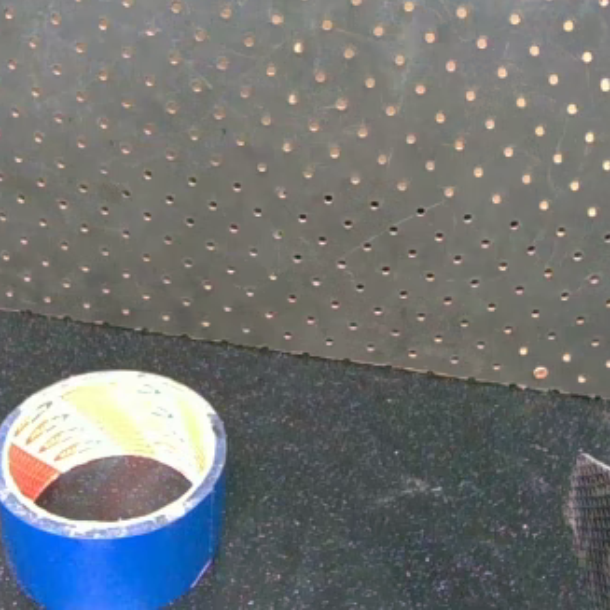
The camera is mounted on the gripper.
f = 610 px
[request] Would a small rightward step of the gripper, as seen by the wrist camera, shrink its side-to-side gap to the tape roll seen at column 109, row 497?
[reply] No.
[request] Would turning the camera to the left make the pegboard seen at column 437, row 181 drift toward the edge of the frame?
[reply] Yes.
